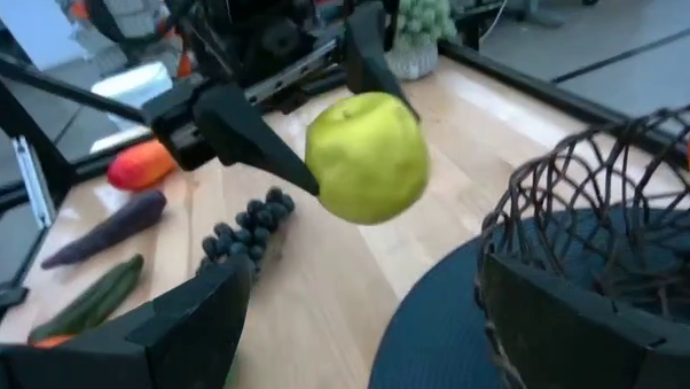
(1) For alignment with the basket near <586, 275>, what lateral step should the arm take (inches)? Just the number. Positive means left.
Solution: -7.4
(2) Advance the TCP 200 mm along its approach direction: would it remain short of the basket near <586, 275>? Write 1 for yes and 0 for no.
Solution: 0
